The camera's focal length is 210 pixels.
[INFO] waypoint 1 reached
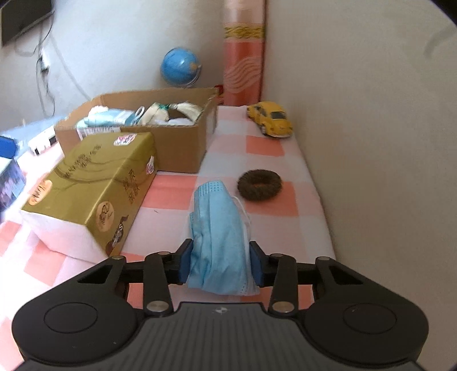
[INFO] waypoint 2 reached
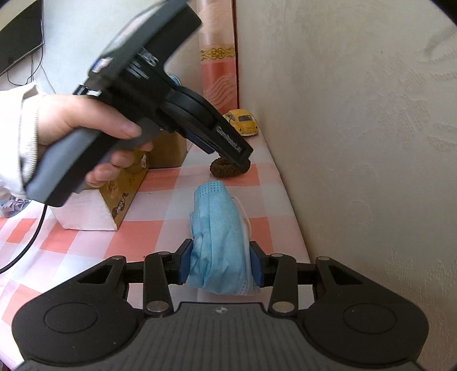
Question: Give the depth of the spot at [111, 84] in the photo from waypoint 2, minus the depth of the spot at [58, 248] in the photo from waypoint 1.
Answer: -4.6cm.

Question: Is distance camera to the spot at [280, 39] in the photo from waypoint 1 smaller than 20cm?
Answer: No.

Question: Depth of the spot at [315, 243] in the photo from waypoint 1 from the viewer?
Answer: 17.8cm.

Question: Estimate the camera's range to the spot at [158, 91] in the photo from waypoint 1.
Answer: 30.8cm.

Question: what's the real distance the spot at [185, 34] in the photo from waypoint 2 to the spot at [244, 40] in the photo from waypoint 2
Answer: 55.2cm.

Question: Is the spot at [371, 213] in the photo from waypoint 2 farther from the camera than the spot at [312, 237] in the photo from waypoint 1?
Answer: No.

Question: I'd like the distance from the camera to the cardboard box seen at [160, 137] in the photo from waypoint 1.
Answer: 21.8cm.

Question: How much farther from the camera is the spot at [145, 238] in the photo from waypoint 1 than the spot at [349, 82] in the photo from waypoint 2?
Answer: 8.0cm.

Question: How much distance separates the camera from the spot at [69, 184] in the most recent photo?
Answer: 13.0cm.

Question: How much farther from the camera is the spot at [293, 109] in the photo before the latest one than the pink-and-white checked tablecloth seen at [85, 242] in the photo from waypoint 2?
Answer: 14.7cm.

